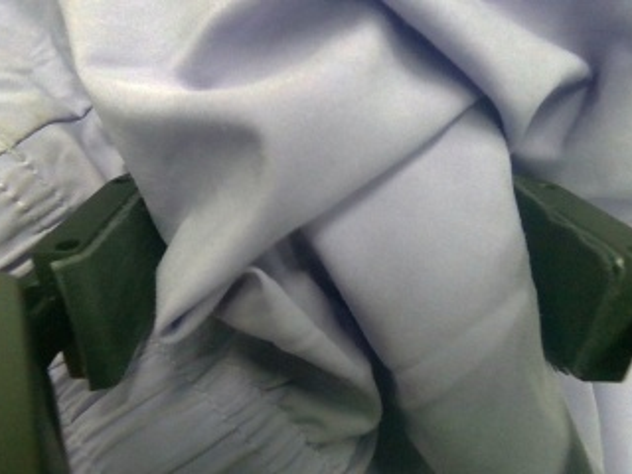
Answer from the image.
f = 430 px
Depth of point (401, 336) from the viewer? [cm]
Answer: 6.8 cm.
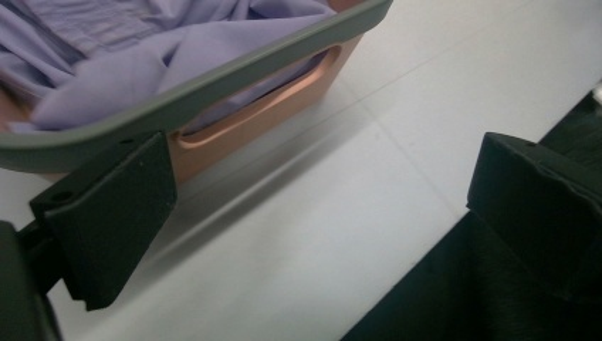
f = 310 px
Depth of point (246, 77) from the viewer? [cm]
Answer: 10.9 cm.
